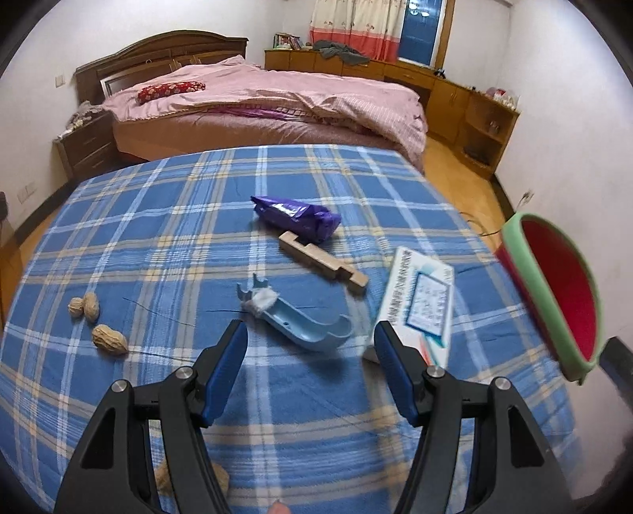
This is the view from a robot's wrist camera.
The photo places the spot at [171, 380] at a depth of 6.6 cm.
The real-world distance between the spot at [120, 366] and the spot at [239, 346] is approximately 9.8 cm.
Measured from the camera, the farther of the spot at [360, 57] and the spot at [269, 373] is the spot at [360, 57].
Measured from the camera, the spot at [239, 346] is 10.2 cm away.
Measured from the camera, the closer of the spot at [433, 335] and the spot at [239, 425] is the spot at [239, 425].
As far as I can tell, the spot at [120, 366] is 11.0 cm from the camera.
